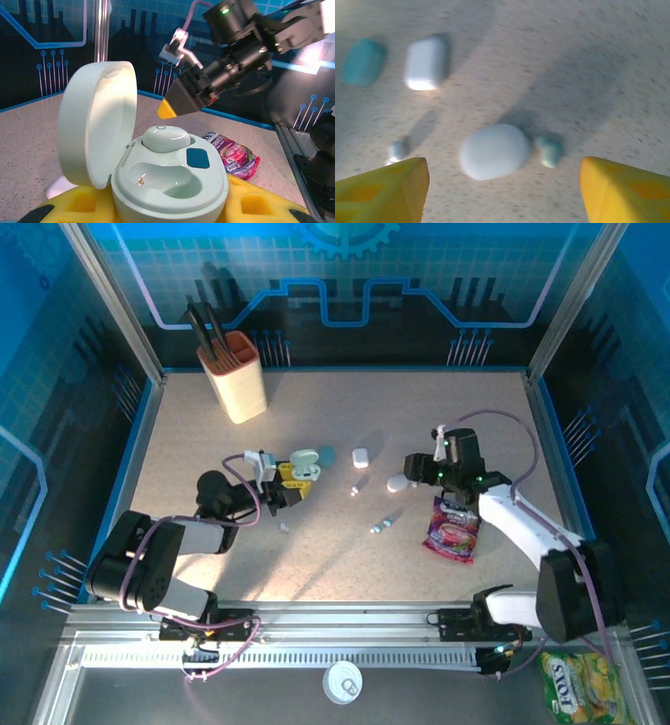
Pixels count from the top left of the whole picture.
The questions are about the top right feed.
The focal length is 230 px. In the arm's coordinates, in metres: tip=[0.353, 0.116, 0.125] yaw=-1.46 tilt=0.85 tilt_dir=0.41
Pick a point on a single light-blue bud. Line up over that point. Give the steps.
Single light-blue bud: at (550, 151)
Spot straight below the gripper: (544, 166)
Offset right in the picture ≈ 0.005 m
Offset up in the picture ≈ 0.012 m
Picture right, in the arm's axes = (cos(yaw), sin(yaw)) = (cos(-1.46), sin(-1.46)) = (0.111, -0.994)
Picture up, in the arm's axes = (-sin(yaw), cos(yaw)) = (0.994, 0.111)
Move = offset right · picture right + offset up · picture up = 0.005 · (0.111, -0.994) + 0.012 · (0.994, 0.111) = (0.012, -0.004) m
Goal = tip + move = (0.353, 0.116) + (0.012, -0.004) = (0.365, 0.112) m
Length of the move = √(0.012² + (-0.004)²) = 0.013 m
Lined up before the move (within 0.02 m)? 0.013 < 0.02, so yes
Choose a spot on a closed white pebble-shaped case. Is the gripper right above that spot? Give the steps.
Closed white pebble-shaped case: at (493, 151)
Spot straight below the gripper: (544, 166)
Offset right in the picture ≈ -0.037 m
Offset up in the picture ≈ 0.013 m
Picture right, in the arm's axes = (cos(yaw), sin(yaw)) = (cos(-1.46), sin(-1.46)) = (0.111, -0.994)
Picture up, in the arm's axes = (-sin(yaw), cos(yaw)) = (0.994, 0.111)
Move = offset right · picture right + offset up · picture up = -0.037 · (0.111, -0.994) + 0.013 · (0.994, 0.111) = (0.009, 0.038) m
Goal = tip + move = (0.353, 0.116) + (0.009, 0.038) = (0.362, 0.154) m
Length of the move = √(0.009² + 0.038²) = 0.039 m
Lined up (within 0.02 m)? 0.039 ≥ 0.02, so no
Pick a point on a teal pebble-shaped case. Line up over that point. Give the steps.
Teal pebble-shaped case: at (363, 61)
Spot straight below the gripper: (544, 166)
Offset right in the picture ≈ -0.199 m
Offset up in the picture ≈ 0.118 m
Picture right, in the arm's axes = (cos(yaw), sin(yaw)) = (cos(-1.46), sin(-1.46)) = (0.111, -0.994)
Picture up, in the arm's axes = (-sin(yaw), cos(yaw)) = (0.994, 0.111)
Move = offset right · picture right + offset up · picture up = -0.199 · (0.111, -0.994) + 0.118 · (0.994, 0.111) = (0.095, 0.211) m
Goal = tip + move = (0.353, 0.116) + (0.095, 0.211) = (0.448, 0.327) m
Length of the move = √(0.095² + 0.211²) = 0.231 m
Lined up before the move (within 0.02 m)? 0.231 ≥ 0.02, so no
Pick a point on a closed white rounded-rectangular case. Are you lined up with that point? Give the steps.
Closed white rounded-rectangular case: at (426, 61)
Spot straight below the gripper: (544, 166)
Offset right in the picture ≈ -0.111 m
Offset up in the picture ≈ 0.103 m
Picture right, in the arm's axes = (cos(yaw), sin(yaw)) = (cos(-1.46), sin(-1.46)) = (0.111, -0.994)
Picture up, in the arm's axes = (-sin(yaw), cos(yaw)) = (0.994, 0.111)
Move = offset right · picture right + offset up · picture up = -0.111 · (0.111, -0.994) + 0.103 · (0.994, 0.111) = (0.090, 0.122) m
Goal = tip + move = (0.353, 0.116) + (0.090, 0.122) = (0.443, 0.238) m
Length of the move = √(0.090² + 0.122²) = 0.152 m
Lined up (within 0.02 m)? 0.152 ≥ 0.02, so no
